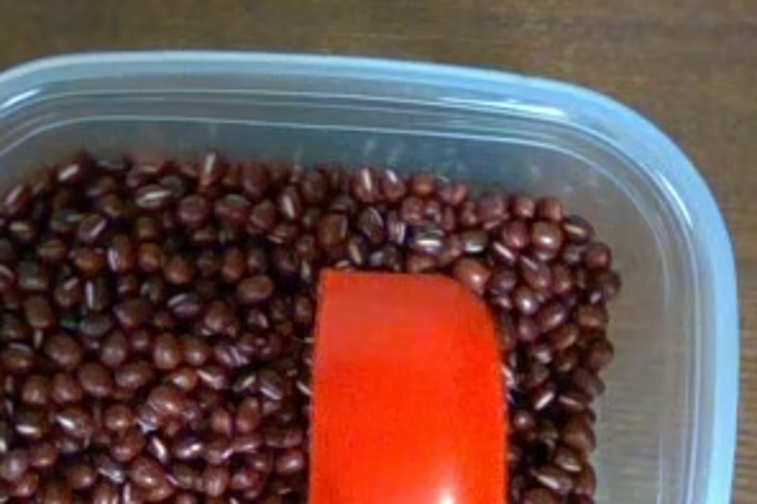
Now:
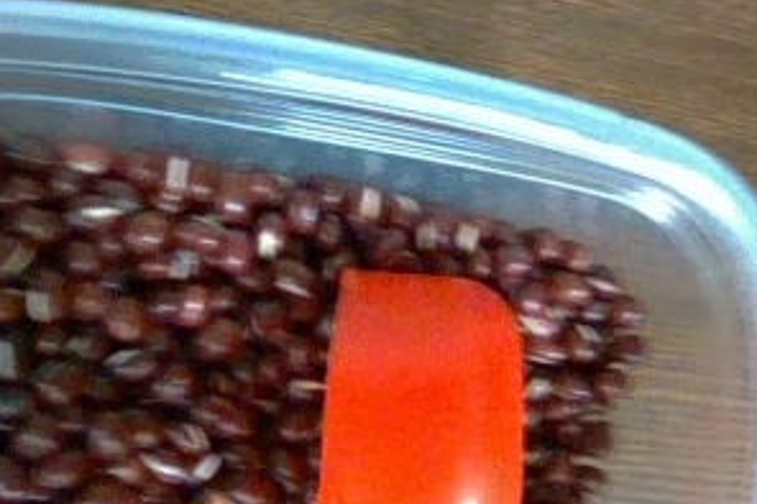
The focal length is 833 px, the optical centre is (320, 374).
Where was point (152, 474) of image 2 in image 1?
[202, 382]
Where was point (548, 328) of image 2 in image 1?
[532, 265]
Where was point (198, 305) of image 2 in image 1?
[234, 263]
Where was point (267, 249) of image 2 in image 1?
[288, 213]
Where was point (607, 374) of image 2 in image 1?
[586, 308]
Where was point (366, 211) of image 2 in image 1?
[364, 183]
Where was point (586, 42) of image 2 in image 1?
[609, 44]
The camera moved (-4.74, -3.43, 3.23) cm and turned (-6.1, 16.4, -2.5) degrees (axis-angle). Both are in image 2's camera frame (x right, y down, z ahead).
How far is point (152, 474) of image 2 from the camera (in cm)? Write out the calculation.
Same point in image 1: (202, 382)
Lens distortion: small
Without the rotation = (202, 382) rotated by (6.1, -16.4, 2.5) degrees = (-59, 278)
Shift in x = -59 - 152 = -211 px
Pixels from centre = -59 - 320 = -379 px
Depth = (focal length · move right - pixels from centre · move ahead) / shift = (833 · (-4.74) - (-379) · 3.23) / (-211) = (-3948.42 - (-1224.17)) / (-211) = -2724.25 / (-211) = 12.9 cm
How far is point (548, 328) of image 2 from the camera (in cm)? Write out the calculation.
Same point in image 1: (532, 265)
Lens distortion: small
Without the rotation = (532, 265) rotated by (6.1, -16.4, 2.5) degrees = (297, 182)
Shift in x = 297 - 548 = -251 px
Pixels from centre = 297 - 320 = -23 px
Depth = (focal length · move right - pixels from centre · move ahead) / shift = (833 · (-4.74) - (-23) · 3.23) / (-251) = (-3948.42 - (-74.29)) / (-251) = -3874.13 / (-251) = 15.4 cm
